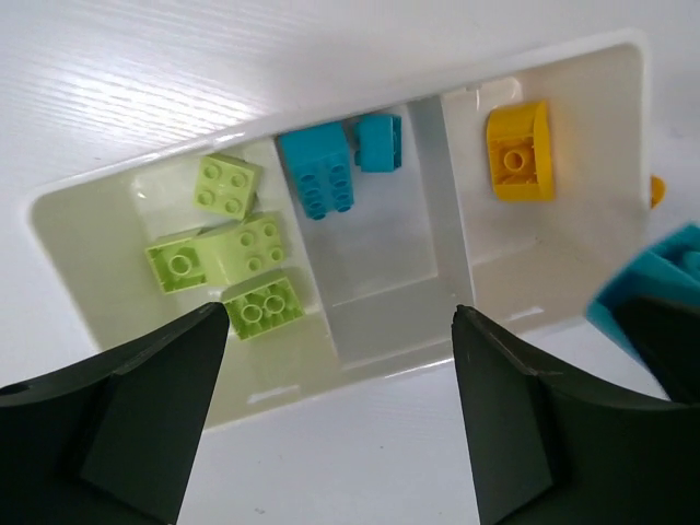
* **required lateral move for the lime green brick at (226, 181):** Left
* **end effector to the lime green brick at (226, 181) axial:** 11.6 centimeters
